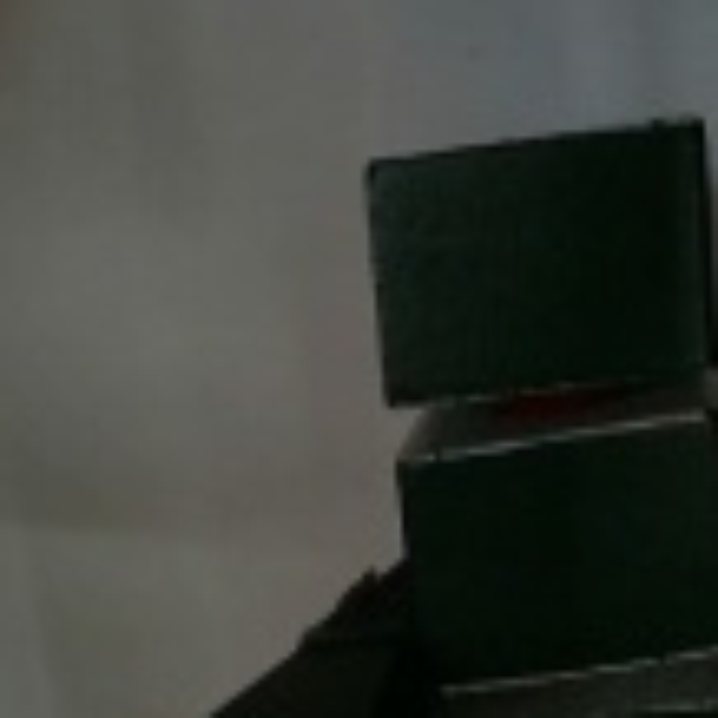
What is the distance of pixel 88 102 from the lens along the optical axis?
221 mm

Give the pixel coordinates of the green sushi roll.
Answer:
(556, 312)

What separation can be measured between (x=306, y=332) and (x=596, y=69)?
0.070 m

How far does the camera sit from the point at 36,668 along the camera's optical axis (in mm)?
266

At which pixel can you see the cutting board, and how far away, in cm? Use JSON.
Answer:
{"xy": [167, 279], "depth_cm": 22.3}

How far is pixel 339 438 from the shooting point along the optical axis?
21.3 cm

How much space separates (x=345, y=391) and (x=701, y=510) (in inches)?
4.50

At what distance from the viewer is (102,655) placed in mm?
256

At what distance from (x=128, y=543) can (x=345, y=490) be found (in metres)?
0.058

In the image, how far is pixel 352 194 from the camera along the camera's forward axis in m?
0.200

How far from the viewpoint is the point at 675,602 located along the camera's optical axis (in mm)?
105

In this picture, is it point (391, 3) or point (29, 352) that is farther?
point (29, 352)

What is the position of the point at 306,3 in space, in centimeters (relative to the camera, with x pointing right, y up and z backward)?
(-0.9, 4.8, -19.7)

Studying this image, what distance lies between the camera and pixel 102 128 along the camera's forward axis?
0.221m

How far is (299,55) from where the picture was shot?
19.9cm

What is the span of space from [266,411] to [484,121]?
0.217 feet

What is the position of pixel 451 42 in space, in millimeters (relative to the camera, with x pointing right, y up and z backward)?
(17, 42, -186)
